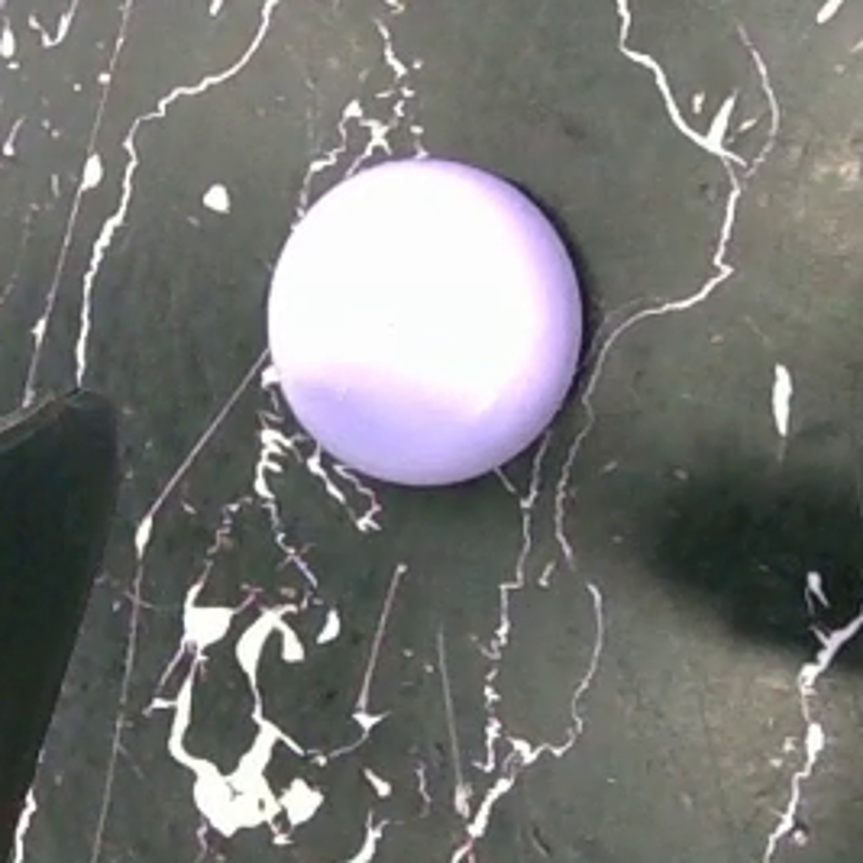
- estimated width of the lavender case: 4.9cm.
